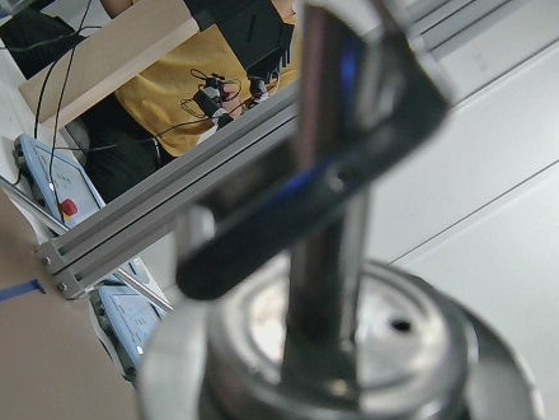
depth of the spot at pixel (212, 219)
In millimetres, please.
129 millimetres
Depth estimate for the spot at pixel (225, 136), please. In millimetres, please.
595 millimetres
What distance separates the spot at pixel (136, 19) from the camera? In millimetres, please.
1236 millimetres
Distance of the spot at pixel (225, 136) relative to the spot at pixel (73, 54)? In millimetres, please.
793 millimetres
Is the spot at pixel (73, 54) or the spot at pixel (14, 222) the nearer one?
The spot at pixel (14, 222)
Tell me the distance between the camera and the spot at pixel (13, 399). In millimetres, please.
438 millimetres
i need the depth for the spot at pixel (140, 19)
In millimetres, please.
1236 millimetres
